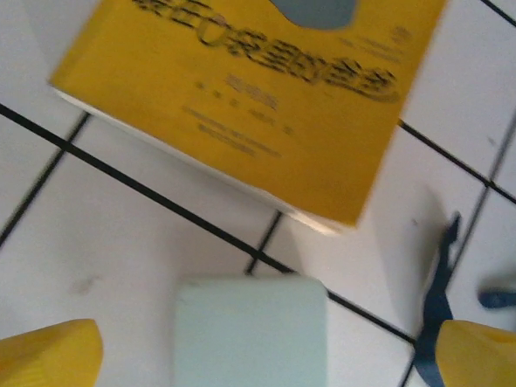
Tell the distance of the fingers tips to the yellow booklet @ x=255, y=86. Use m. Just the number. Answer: 0.108
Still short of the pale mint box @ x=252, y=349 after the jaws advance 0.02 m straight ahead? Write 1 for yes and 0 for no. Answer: 1
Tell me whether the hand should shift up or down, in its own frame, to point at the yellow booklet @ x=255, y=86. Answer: up
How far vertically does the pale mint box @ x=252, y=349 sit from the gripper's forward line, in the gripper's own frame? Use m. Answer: down 0.039
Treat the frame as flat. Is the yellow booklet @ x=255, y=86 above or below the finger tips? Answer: above
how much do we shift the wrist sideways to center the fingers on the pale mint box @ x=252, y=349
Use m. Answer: left 0.006
